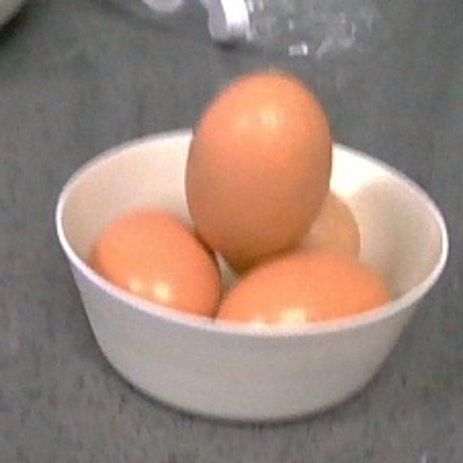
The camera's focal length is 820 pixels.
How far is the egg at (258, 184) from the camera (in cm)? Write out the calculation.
Physical span ≈ 5.4 cm
Edges: (258, 72), (258, 261)
Apparent span = 261 - 72 = 189 px
Depth = focal length * physical span / apparent span = 820 * 5.4 / 189 = 23.4 cm
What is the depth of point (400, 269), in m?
0.264
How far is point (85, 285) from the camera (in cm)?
23.6
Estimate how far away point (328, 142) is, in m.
0.237
